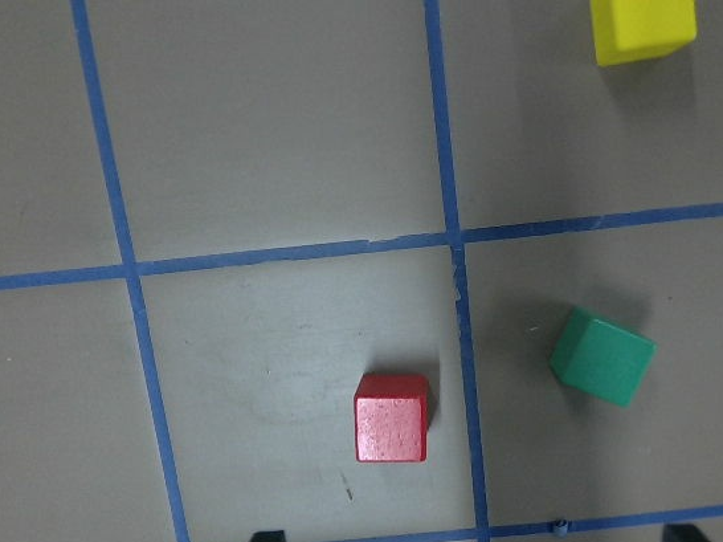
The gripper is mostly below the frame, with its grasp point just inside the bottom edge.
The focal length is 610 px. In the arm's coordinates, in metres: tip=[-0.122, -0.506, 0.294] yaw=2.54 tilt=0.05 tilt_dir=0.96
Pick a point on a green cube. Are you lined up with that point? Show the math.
Green cube: pixel (599, 358)
Going straight down, the gripper lands at: (441, 330)
Error right in the image ≈ 0.104 m
Error up in the image ≈ -0.011 m
Image right, in the arm's axes = (cos(yaw), sin(yaw)) = (cos(2.54), sin(2.54)) = (-0.824, 0.566)
Image up, in the arm's axes = (-sin(yaw), cos(yaw)) = (-0.566, -0.824)
Move = error right * image right + error up * image up = 0.104 * (-0.824, 0.566) + (-0.011) * (-0.566, -0.824) = (-0.079, 0.068) m
New position = tip + move = (-0.122, -0.506) + (-0.079, 0.068) = (-0.201, -0.438) m
Distance to move = sqrt((-0.079)^2 + 0.068^2) = 0.104 m
Lined up (within 0.02 m)? 0.104 >= 0.02, so no
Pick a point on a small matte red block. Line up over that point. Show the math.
Small matte red block: pixel (389, 403)
Going straight down, the gripper lands at: (441, 330)
Error right in the image ≈ -0.036 m
Error up in the image ≈ -0.041 m
Image right, in the arm's axes = (cos(yaw), sin(yaw)) = (cos(2.54), sin(2.54)) = (-0.824, 0.566)
Image up, in the arm's axes = (-sin(yaw), cos(yaw)) = (-0.566, -0.824)
Move = error right * image right + error up * image up = -0.036 * (-0.824, 0.566) + (-0.041) * (-0.566, -0.824) = (0.053, 0.013) m
New position = tip + move = (-0.122, -0.506) + (0.053, 0.013) = (-0.069, -0.493) m
Distance to move = sqrt(0.053^2 + 0.013^2) = 0.055 m
Lined up before moving (within 0.02 m)? 0.055 >= 0.02, so no
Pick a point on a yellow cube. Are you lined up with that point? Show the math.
Yellow cube: pixel (634, 29)
Going straight down, the gripper lands at: (441, 330)
Error right in the image ≈ 0.119 m
Error up in the image ≈ 0.193 m
Image right, in the arm's axes = (cos(yaw), sin(yaw)) = (cos(2.54), sin(2.54)) = (-0.824, 0.566)
Image up, in the arm's axes = (-sin(yaw), cos(yaw)) = (-0.566, -0.824)
Move = error right * image right + error up * image up = 0.119 * (-0.824, 0.566) + 0.193 * (-0.566, -0.824) = (-0.207, -0.092) m
New position = tip + move = (-0.122, -0.506) + (-0.207, -0.092) = (-0.329, -0.598) m
Distance to move = sqrt((-0.207)^2 + (-0.092)^2) = 0.227 m
Lined up (within 0.02 m)? 0.227 >= 0.02, so no
